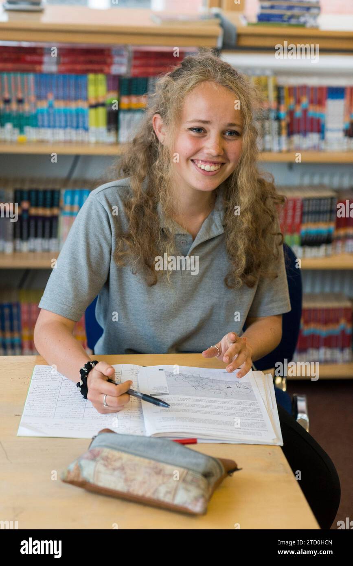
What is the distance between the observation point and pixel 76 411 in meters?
1.05

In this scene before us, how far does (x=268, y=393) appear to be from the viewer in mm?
1145

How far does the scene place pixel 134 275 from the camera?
142cm

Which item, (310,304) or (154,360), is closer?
(154,360)

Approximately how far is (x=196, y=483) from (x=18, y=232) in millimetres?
1907

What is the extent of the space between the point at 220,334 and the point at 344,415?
1333 mm

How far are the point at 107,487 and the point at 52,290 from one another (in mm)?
613

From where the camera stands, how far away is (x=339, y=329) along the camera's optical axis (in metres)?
2.79

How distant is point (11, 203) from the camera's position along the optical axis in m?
2.47

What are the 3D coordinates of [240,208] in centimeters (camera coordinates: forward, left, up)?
(149, -16, 19)

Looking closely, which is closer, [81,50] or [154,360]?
[154,360]

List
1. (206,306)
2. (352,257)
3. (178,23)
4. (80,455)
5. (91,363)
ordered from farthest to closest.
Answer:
(352,257) > (178,23) > (206,306) > (91,363) > (80,455)

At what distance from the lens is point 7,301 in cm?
263

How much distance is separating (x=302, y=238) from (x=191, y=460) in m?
1.94

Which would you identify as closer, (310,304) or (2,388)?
(2,388)

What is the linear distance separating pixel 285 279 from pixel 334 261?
1162 millimetres

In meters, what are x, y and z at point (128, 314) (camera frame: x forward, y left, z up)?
(1.44, 0.12, -0.08)

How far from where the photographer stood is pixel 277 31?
2.28m

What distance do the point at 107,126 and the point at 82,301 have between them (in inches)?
49.7

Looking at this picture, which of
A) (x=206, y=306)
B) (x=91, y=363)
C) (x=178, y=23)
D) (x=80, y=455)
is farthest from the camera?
(x=178, y=23)

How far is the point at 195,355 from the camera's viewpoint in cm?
131

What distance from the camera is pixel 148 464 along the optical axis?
82cm

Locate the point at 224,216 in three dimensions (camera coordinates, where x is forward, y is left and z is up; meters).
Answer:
(1.49, -0.12, 0.17)
